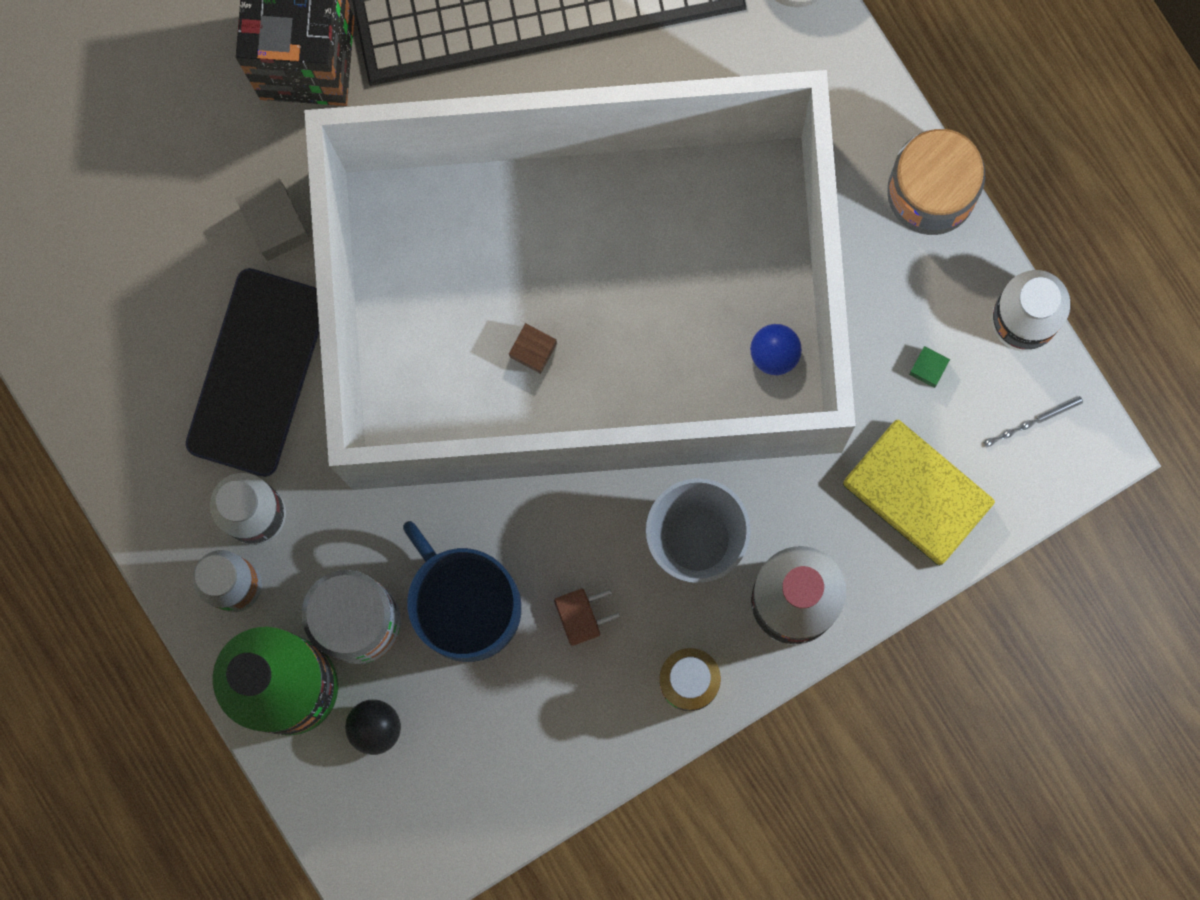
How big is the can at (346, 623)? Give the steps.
True size ≈ 6.4 cm
Endpoints: (327, 653), (375, 581)
Size in the image = √((375 - 327)² + (653 - 581)²) = 87 px
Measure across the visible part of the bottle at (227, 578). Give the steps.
True size ≈ 4.2 cm
Endpoints: (214, 606), (239, 556)
Size in the image = √((239 - 214)² + (606 - 556)²) = 56 px
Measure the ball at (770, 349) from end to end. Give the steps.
True size ≈ 3.9 cm
Endpoints: (750, 349), (801, 349)
Size in the image = 801 - 750 = 51 px
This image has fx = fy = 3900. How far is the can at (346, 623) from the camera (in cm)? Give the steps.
Distance = focal length · true size / size in the image = 3900 · 6.4 / 87 = 286.9 cm
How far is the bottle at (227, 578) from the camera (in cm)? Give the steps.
Distance = focal length · true size / size in the image = 3900 · 4.2 / 56 = 292.5 cm
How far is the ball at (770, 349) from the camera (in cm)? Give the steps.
Distance = focal length · true size / size in the image = 3900 · 3.9 / 51 = 298.2 cm
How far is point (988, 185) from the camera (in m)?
3.678
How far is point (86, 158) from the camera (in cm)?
305.3
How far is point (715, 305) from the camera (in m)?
3.032
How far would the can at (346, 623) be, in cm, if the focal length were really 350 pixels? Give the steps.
Distance = focal length · true size / size in the image = 350 · 6.4 / 87 = 25.7 cm
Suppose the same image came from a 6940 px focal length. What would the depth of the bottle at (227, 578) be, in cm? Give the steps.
Distance = focal length · true size / size in the image = 6940 · 4.2 / 56 = 520.5 cm
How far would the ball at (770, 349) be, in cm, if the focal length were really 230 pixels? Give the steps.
Distance = focal length · true size / size in the image = 230 · 3.9 / 51 = 17.6 cm
